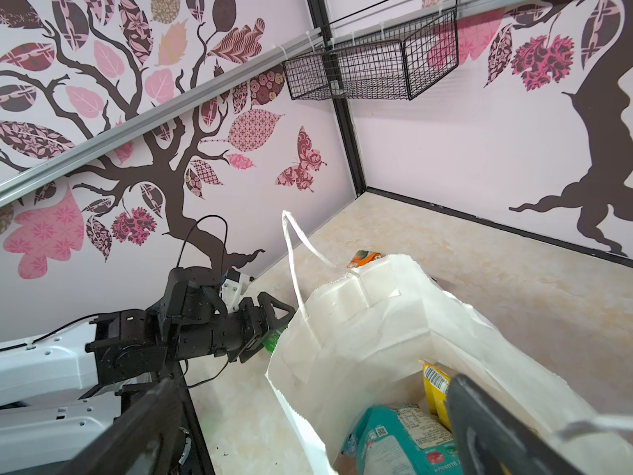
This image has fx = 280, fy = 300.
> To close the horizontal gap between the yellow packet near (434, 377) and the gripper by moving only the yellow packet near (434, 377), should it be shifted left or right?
left
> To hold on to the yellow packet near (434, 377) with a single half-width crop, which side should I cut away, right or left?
left
